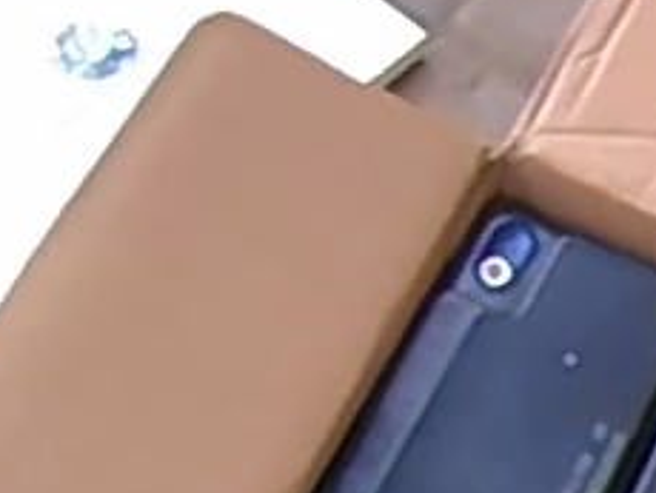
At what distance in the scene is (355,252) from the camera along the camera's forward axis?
1.565ft

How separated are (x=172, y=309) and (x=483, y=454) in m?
0.100

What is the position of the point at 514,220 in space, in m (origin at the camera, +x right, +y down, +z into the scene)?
(0.057, -0.008, 0.523)

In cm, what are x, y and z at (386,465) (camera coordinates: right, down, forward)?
(1.6, 6.1, 48.0)

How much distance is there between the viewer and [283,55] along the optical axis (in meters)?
0.495

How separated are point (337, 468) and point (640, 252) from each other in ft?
0.376

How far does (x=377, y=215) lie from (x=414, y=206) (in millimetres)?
13

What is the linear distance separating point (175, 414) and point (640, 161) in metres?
0.161

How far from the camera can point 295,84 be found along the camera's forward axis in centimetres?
49.0

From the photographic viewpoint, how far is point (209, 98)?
0.473 m

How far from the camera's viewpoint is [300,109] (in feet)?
1.594

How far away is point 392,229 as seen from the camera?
483 millimetres

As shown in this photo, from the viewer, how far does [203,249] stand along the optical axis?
45.7 cm

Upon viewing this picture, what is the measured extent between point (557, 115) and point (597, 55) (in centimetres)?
2.4

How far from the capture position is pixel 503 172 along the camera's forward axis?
518mm

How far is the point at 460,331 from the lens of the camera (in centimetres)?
50.1

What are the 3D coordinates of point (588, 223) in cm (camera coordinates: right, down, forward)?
(8.0, -0.7, 51.9)

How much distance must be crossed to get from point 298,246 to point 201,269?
0.096 feet
